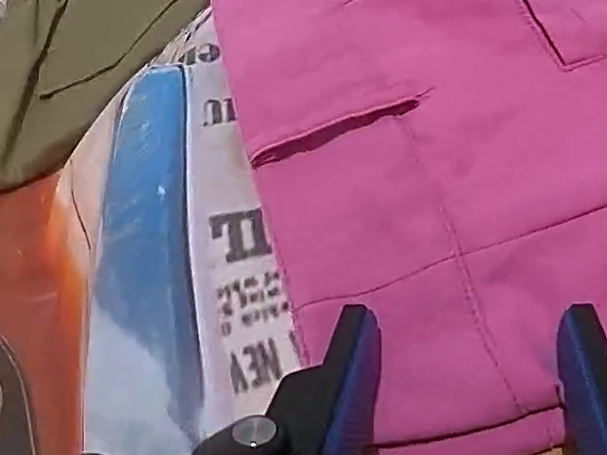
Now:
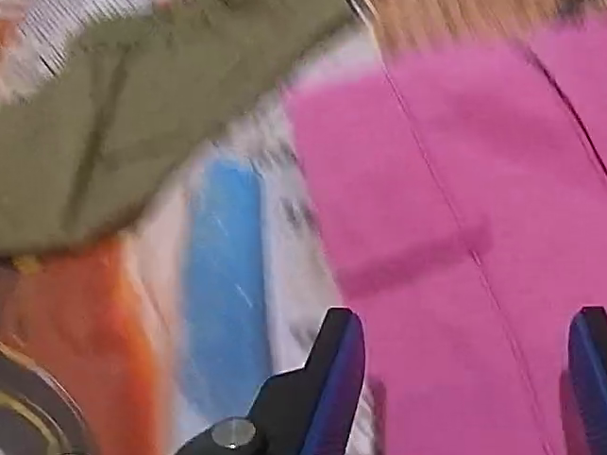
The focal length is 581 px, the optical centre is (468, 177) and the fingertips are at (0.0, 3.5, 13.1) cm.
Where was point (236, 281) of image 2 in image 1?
[158, 185]
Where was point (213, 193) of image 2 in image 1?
[142, 106]
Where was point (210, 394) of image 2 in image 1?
[126, 302]
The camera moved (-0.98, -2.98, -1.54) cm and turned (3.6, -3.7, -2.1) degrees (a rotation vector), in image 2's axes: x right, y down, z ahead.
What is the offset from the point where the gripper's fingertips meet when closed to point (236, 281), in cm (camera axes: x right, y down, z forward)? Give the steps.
In image 1: (158, 185)
Lens distortion: too large to triangulate
Depth ≈ 19.9 cm
Right of the camera ≈ -8.5 cm
Down from the camera ≈ 3.8 cm
From the fingertips = (right, down, depth) − fingertips = (-8.5, 3.8, 19.9) − (0.0, 3.5, 13.1) = (-8.5, 0.3, 6.8) cm
Between the fingers? no
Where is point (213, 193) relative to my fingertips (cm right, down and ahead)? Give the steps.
In image 1: (142, 106)
Lens distortion: too large to triangulate
Depth ≈ 24.2 cm
Right of the camera ≈ -11.4 cm
Down from the camera ≈ 0.7 cm
From the fingertips = (right, down, depth) − fingertips = (-11.4, 0.7, 24.2) − (0.0, 3.5, 13.1) = (-11.4, -2.8, 11.1) cm
Between the fingers? no
